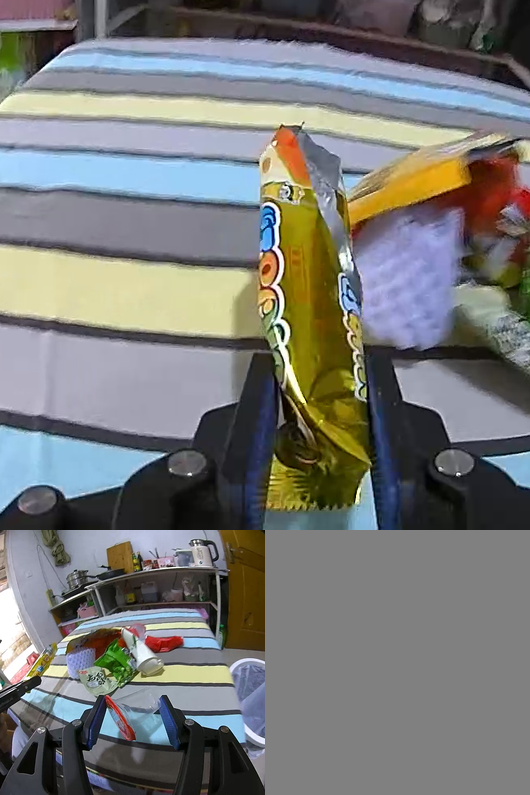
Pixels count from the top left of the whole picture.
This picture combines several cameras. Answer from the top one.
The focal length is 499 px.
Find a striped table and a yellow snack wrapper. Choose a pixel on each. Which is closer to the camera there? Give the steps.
Striped table: pixel (40, 265), depth: about 21.9 cm
Yellow snack wrapper: pixel (312, 280), depth: about 12.2 cm
Depths: 12.2 < 21.9
Closer: yellow snack wrapper
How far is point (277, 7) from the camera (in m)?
1.169
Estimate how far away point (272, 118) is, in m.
0.382
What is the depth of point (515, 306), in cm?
23.2
